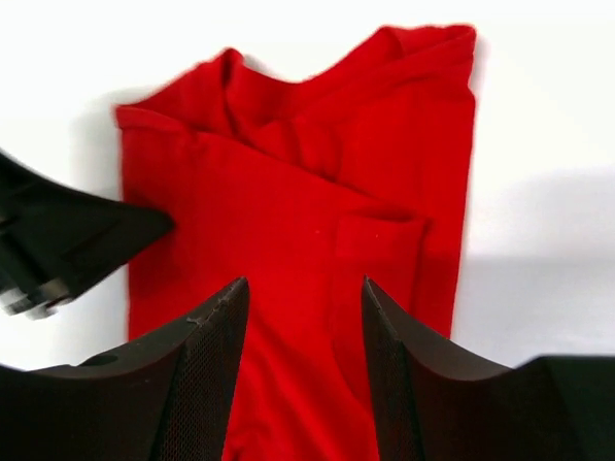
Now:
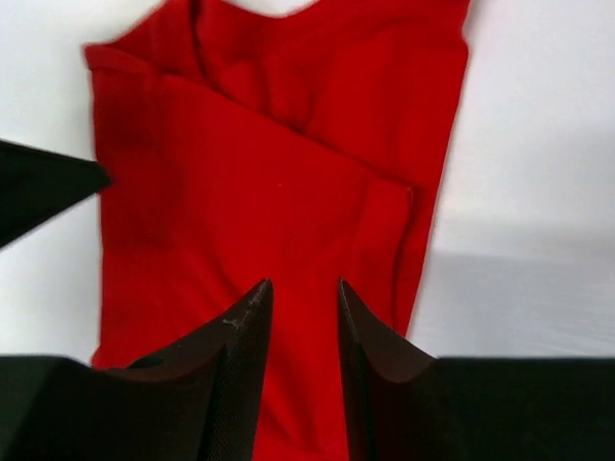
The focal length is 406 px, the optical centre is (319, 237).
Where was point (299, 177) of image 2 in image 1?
[332, 219]
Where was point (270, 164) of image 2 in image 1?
[303, 208]
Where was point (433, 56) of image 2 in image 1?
[446, 108]
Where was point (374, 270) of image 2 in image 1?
[409, 300]
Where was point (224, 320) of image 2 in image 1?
on the gripper
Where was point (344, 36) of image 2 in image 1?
[366, 94]
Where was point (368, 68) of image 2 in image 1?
[389, 120]
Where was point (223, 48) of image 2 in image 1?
[253, 107]
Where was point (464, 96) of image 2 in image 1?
[474, 141]
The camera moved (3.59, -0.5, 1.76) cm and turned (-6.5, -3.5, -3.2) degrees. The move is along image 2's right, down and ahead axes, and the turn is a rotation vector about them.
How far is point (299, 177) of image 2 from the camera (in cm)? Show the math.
Same point in image 1: (332, 219)
Lens distortion: small
Without the rotation = (332, 219) rotated by (6.5, 3.5, 3.2) degrees = (360, 174)
Shift in x = 360 - 299 = 61 px
Pixels from centre = 360 - 319 = 41 px
Depth = (focal length * move right - pixels from centre * move ahead) / shift = (406 * 3.59 - 41 * 1.76) / 61 = (1457.54 - 72.16) / 61 = 1385.38 / 61 = 22.7 cm
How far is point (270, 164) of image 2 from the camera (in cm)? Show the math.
Same point in image 1: (303, 208)
Lens distortion: small
Without the rotation = (303, 208) rotated by (6.5, 3.5, 3.2) degrees = (331, 161)
Shift in x = 331 - 270 = 61 px
Pixels from centre = 331 - 319 = 12 px
Depth = (focal length * move right - pixels from centre * move ahead) / shift = (406 * 3.59 - 12 * 1.76) / 61 = (1457.54 - 21.12) / 61 = 1436.42 / 61 = 23.5 cm
